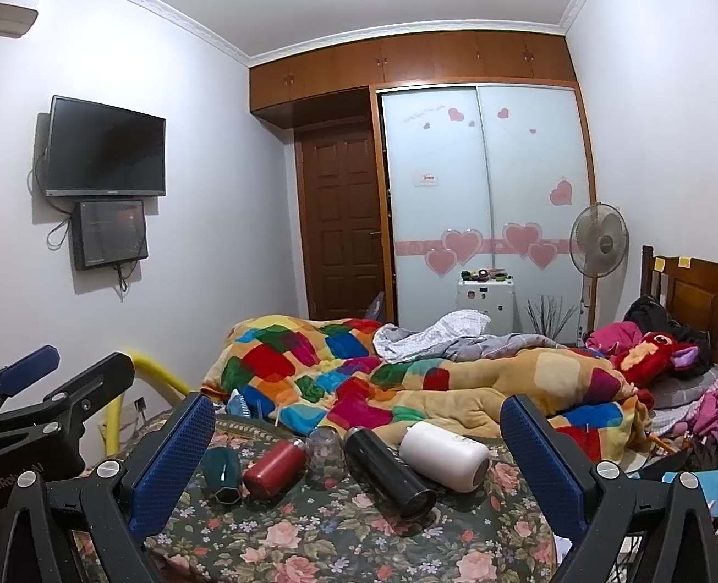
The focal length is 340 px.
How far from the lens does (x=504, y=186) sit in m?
2.136

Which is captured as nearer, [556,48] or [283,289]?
[556,48]

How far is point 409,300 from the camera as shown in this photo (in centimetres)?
246.4

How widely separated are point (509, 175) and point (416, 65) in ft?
3.461

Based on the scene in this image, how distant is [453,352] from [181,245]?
1.597 metres

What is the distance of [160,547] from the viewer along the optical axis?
34.2cm

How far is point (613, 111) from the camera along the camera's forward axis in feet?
4.629

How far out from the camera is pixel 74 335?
3.454 feet

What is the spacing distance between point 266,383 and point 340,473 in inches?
20.23

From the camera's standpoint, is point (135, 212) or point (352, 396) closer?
point (352, 396)

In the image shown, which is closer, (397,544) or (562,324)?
(397,544)

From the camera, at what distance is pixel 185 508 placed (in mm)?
437

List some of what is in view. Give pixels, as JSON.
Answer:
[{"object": "red plush toy", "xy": [651, 351]}]

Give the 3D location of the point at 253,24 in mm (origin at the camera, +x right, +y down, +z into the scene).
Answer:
(-737, -1924, 1794)

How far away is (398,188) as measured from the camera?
234.8 centimetres

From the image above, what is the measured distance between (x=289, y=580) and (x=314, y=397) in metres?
0.714

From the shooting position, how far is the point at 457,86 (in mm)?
2073

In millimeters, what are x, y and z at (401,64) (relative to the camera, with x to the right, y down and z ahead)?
(321, -1698, 2116)
